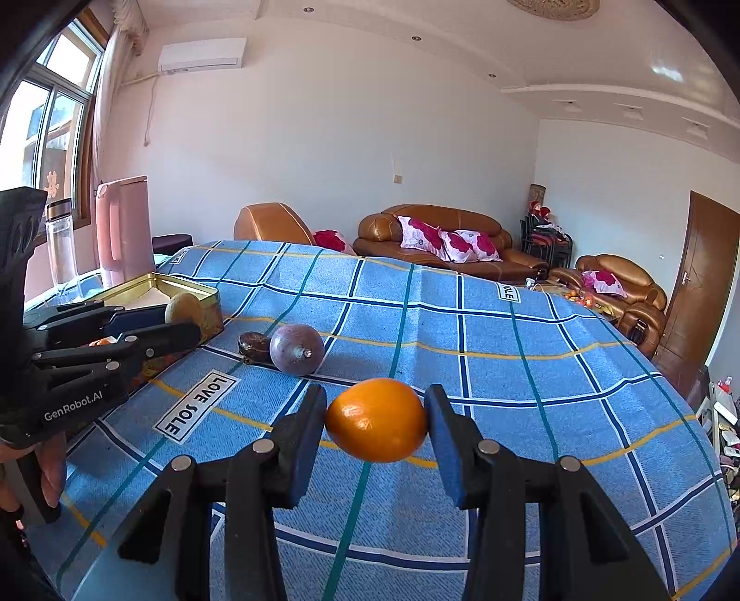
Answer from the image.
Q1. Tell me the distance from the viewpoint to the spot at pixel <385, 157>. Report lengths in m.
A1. 2.56 meters.

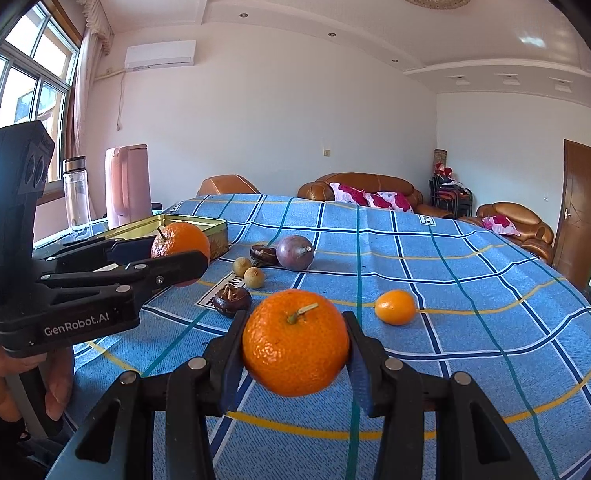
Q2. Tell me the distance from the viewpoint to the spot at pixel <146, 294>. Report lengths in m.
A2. 0.10 meters.

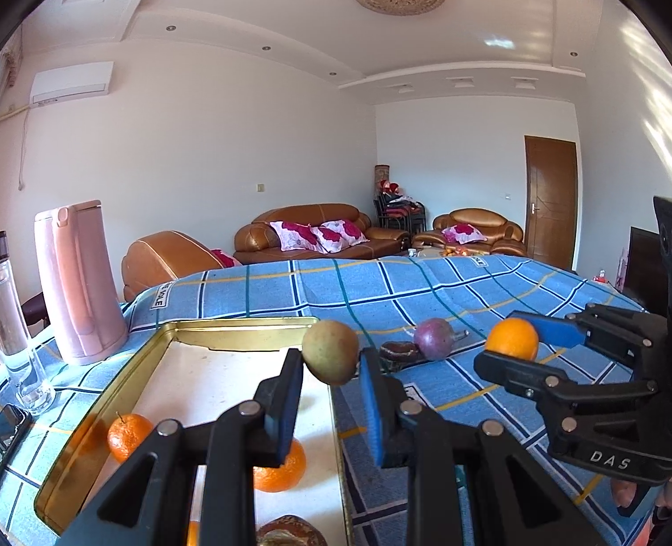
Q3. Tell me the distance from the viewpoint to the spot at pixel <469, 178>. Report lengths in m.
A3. 3.70 meters.

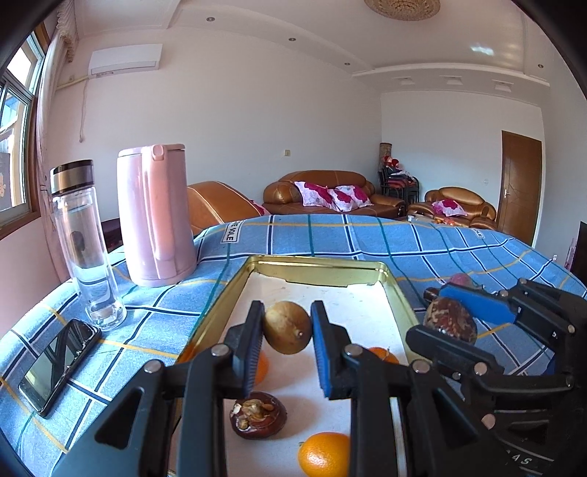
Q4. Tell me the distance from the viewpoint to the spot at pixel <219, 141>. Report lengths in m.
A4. 2.22 meters.

